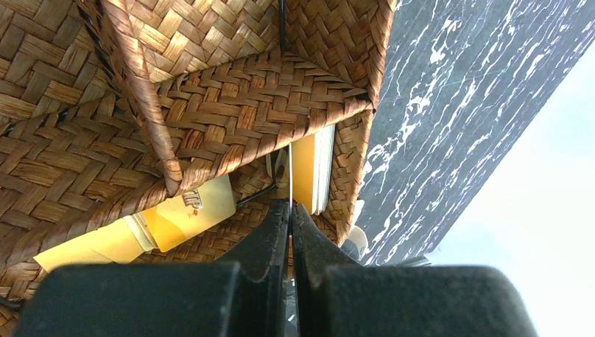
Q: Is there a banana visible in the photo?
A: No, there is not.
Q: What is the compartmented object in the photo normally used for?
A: Storing and organising small items.
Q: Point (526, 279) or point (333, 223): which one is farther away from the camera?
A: Point (526, 279).
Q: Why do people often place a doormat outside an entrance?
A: It allows people to wipe dirt and moisture from their shoes before entering.
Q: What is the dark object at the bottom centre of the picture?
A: The gripper.
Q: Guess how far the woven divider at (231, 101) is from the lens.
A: Approx. 142mm.
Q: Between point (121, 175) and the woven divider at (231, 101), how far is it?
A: Approx. 56mm.
